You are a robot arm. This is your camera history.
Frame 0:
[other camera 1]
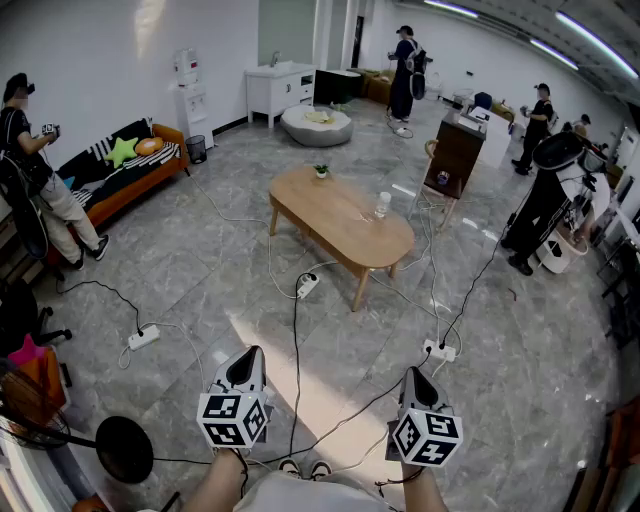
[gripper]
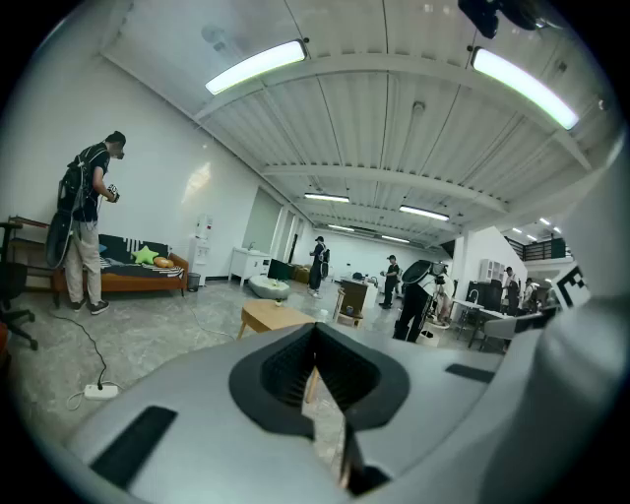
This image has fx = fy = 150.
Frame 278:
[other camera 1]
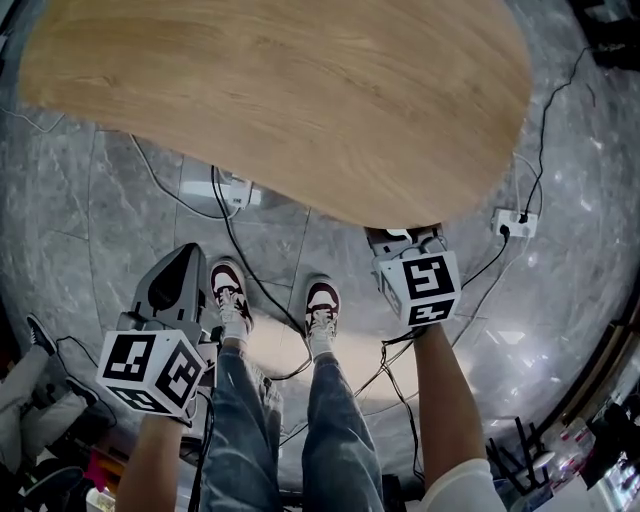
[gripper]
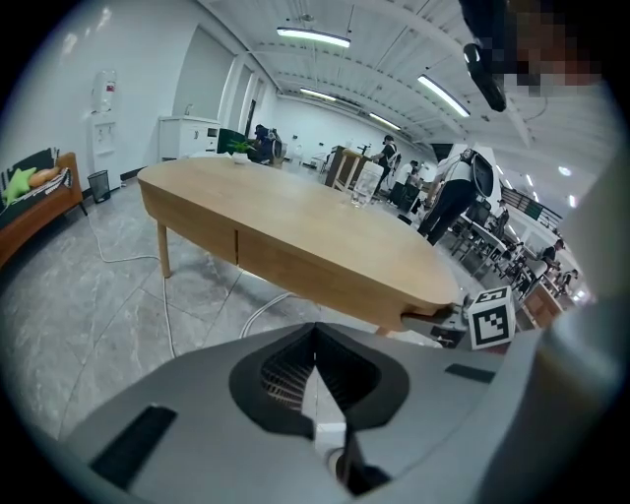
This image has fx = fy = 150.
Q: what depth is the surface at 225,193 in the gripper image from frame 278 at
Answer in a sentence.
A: In camera coordinates, the surface at 225,193 in the gripper image from frame 278 has a depth of 0.25 meters.
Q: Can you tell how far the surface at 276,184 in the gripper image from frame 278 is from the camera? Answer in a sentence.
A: The depth of the surface at 276,184 in the gripper image from frame 278 is 0.39 meters.
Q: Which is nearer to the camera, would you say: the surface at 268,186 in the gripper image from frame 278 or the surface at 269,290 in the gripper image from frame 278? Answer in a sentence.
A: Of the surface at 268,186 in the gripper image from frame 278 and the surface at 269,290 in the gripper image from frame 278, the shallower in depth is the surface at 268,186 in the gripper image from frame 278.
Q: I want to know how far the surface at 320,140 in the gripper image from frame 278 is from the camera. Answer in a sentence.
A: The z-distance from the camera to the surface at 320,140 in the gripper image from frame 278 is 4.13 meters.
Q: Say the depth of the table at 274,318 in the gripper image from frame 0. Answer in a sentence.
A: Relative to the camera, the table at 274,318 in the gripper image from frame 0 sits at a depth of 1.15 meters.
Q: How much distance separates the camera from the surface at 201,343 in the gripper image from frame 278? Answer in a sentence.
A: Seen from the camera, the surface at 201,343 in the gripper image from frame 278 lies at a depth of 0.37 meters.
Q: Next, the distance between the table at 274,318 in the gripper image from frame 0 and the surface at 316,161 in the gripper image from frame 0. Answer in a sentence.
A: The distance of the table at 274,318 in the gripper image from frame 0 from the surface at 316,161 in the gripper image from frame 0 is about 2.81 meters.
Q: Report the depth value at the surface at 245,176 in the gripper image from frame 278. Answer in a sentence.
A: From where the picture was taken, the surface at 245,176 in the gripper image from frame 278 is about 0.38 meters away.
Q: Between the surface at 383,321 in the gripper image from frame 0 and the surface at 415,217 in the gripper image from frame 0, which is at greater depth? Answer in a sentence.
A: When the surface at 383,321 in the gripper image from frame 0 and the surface at 415,217 in the gripper image from frame 0 are compared by camera distance, the farther is the surface at 415,217 in the gripper image from frame 0.
